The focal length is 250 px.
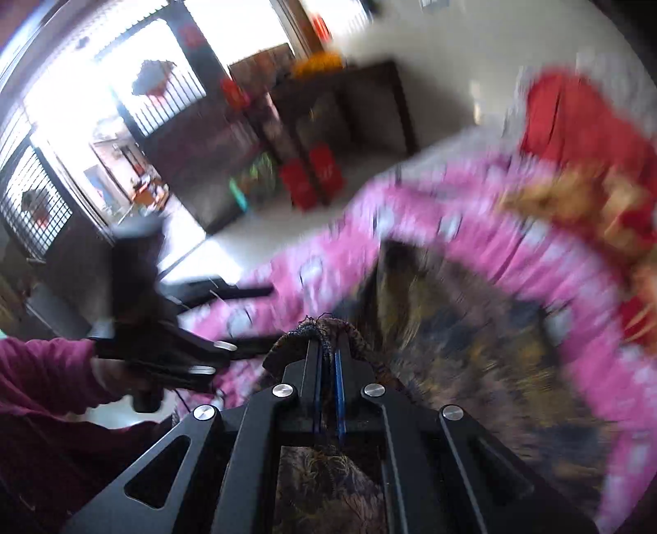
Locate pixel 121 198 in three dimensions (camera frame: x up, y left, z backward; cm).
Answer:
(138.2, 368.6, -319.5)

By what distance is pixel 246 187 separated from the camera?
1.95 metres

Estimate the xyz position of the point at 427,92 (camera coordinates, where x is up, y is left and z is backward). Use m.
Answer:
(1.091, -0.584, -1.129)

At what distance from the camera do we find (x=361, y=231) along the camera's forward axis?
41.0 centimetres

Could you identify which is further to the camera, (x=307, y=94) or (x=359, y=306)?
(x=307, y=94)

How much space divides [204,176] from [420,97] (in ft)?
5.86

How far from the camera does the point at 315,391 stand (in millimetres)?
81

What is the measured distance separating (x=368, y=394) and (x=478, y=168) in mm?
501

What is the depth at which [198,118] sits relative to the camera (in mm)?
1532

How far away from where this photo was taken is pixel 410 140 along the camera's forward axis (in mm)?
1550

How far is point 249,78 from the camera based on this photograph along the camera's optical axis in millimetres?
1280

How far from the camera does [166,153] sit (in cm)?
158.5

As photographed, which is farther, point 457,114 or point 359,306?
point 457,114

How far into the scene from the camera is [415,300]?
238mm

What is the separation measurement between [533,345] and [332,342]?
0.563 ft

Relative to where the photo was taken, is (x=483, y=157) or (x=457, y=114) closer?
(x=483, y=157)

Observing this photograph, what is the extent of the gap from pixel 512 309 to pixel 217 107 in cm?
219.6

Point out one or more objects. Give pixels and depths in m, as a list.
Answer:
- garment [451,336]: 0.198 m
